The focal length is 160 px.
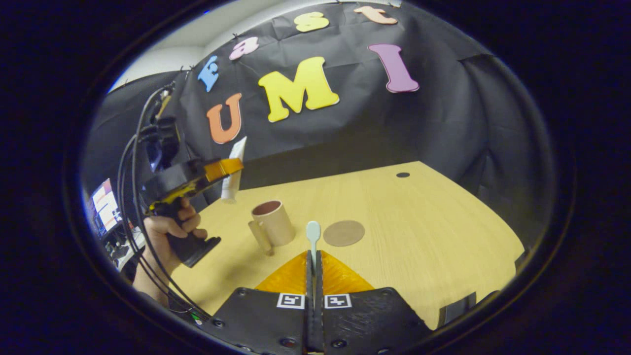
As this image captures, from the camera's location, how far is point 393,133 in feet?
1.913

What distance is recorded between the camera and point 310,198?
1.818 feet

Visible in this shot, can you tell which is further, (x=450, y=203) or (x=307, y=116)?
(x=307, y=116)

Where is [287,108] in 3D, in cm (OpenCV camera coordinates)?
(-14.2, -39.3, 66.2)

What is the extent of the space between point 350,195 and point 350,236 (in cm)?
21.7

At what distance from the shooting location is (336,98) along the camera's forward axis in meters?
0.584

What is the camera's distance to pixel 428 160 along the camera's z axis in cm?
57.8

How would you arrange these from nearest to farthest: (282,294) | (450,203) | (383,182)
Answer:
1. (282,294)
2. (450,203)
3. (383,182)

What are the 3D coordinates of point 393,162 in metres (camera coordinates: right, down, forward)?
(0.341, -0.096, 0.643)

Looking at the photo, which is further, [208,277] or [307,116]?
[307,116]

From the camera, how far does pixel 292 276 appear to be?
0.096 meters

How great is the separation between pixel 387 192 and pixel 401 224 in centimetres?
17.6

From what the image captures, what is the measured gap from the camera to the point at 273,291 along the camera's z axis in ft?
0.245

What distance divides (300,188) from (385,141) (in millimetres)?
434

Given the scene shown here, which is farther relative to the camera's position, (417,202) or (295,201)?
(295,201)

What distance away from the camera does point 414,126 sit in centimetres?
53.8

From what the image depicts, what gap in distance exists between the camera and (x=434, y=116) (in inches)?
18.85

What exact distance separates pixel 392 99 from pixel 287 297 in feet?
2.341

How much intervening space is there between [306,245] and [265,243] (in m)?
0.087

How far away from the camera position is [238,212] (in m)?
0.575

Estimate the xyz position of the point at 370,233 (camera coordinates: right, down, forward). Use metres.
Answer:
(0.113, 0.124, 0.304)

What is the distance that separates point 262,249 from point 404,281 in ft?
0.917

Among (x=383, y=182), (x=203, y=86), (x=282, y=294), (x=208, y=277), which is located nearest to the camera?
(x=282, y=294)
